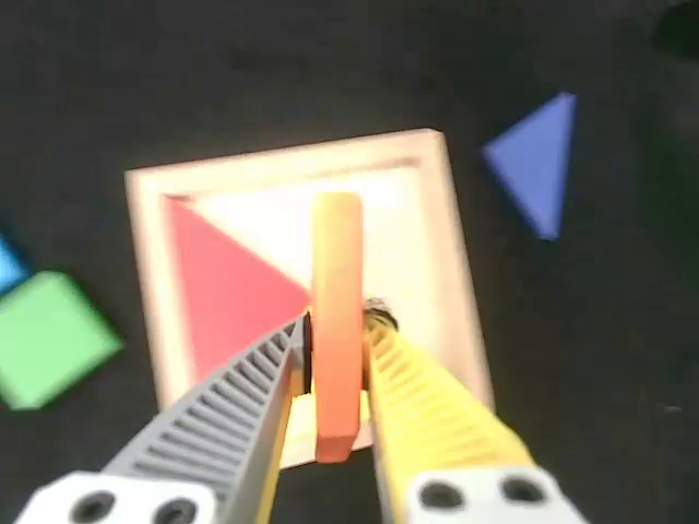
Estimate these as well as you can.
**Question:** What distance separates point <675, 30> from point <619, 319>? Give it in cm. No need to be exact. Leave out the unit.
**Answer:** 14

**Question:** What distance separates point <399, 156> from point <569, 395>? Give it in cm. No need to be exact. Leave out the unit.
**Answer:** 12

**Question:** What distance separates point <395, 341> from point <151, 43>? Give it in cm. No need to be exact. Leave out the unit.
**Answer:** 15

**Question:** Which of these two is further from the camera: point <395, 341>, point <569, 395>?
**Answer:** point <569, 395>

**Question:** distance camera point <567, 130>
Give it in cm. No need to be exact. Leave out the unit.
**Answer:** 22

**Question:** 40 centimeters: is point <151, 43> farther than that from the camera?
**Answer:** no

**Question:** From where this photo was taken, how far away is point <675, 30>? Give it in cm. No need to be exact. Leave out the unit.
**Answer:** 23

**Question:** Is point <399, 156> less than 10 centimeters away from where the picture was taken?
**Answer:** no

